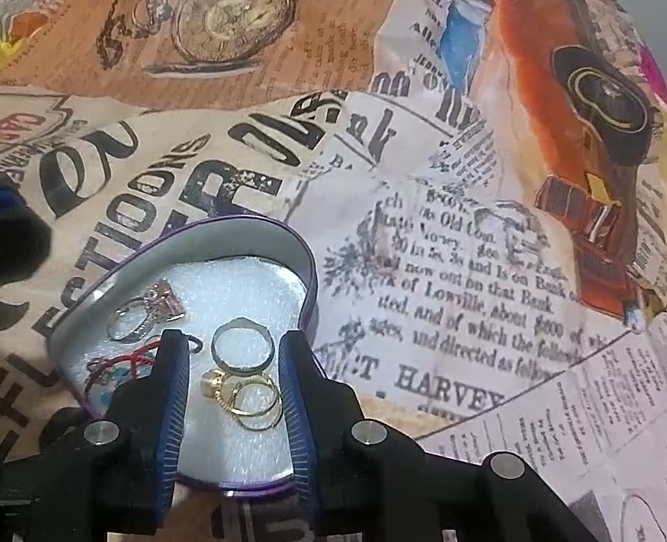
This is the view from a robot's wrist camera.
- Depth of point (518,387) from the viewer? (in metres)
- 0.178 metres.
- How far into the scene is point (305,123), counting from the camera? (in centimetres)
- 25.4 centimetres.
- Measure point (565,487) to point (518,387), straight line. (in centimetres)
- 4.9 centimetres.
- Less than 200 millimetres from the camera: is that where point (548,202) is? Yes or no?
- No.
